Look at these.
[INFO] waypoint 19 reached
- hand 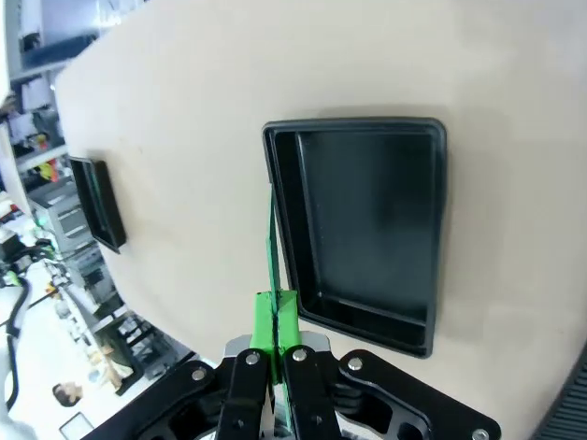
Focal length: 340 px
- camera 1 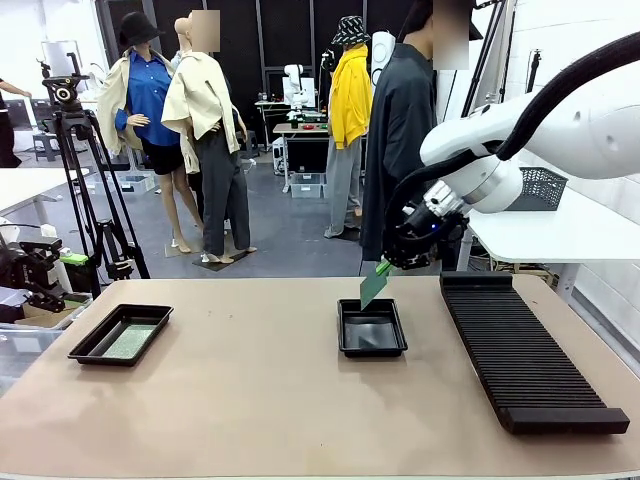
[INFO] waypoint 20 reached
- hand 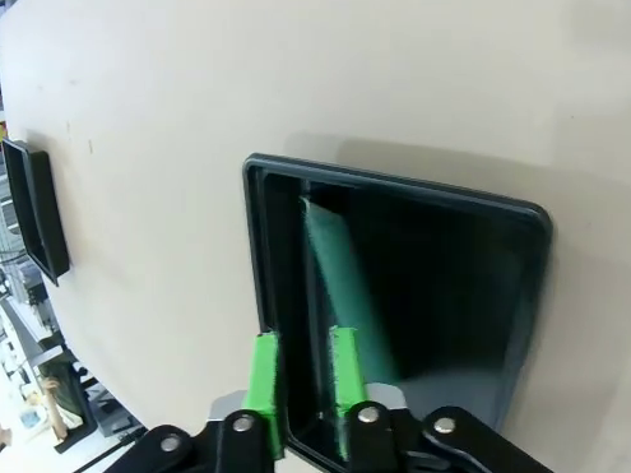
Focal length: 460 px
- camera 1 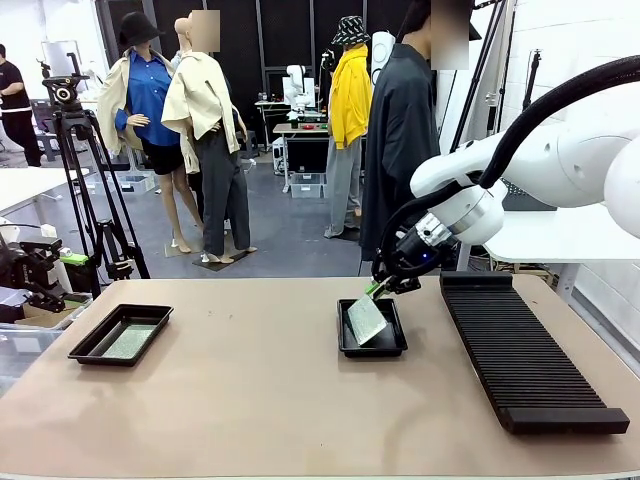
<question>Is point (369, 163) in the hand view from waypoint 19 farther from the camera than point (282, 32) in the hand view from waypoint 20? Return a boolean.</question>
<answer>True</answer>
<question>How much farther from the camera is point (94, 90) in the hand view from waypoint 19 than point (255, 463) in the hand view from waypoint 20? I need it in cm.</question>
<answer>37.7 cm</answer>
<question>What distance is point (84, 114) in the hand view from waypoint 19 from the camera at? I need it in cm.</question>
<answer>About 51.9 cm</answer>
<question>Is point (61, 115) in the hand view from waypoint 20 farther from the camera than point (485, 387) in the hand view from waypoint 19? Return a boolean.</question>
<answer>True</answer>
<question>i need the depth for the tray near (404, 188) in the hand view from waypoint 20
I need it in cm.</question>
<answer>About 16.1 cm</answer>
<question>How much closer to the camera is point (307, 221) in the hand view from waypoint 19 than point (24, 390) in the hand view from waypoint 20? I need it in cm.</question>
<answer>167.9 cm</answer>
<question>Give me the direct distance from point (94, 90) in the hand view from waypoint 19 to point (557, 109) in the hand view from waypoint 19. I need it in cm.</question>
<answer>About 59.4 cm</answer>
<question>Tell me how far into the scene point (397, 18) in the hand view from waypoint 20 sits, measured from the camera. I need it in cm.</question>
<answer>About 16.9 cm</answer>
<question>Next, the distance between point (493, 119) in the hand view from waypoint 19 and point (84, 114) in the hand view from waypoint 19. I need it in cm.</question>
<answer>About 62.4 cm</answer>
